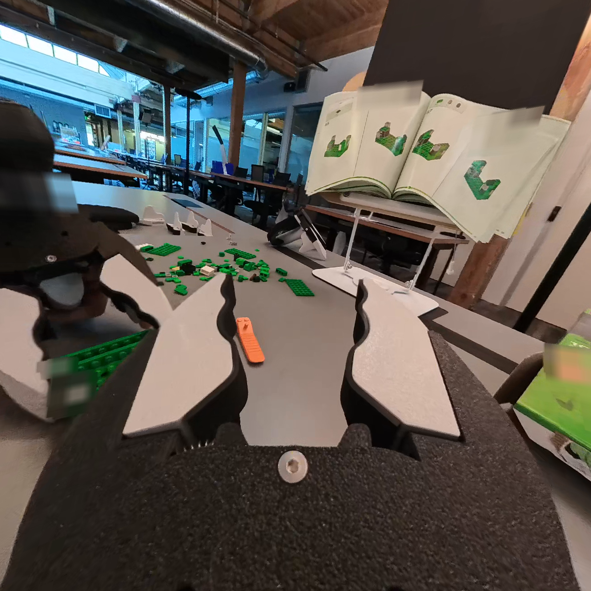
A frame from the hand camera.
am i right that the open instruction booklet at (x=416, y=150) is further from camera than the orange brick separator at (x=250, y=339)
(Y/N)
Y

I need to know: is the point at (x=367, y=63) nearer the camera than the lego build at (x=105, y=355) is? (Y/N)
N

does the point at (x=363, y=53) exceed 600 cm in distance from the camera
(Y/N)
N

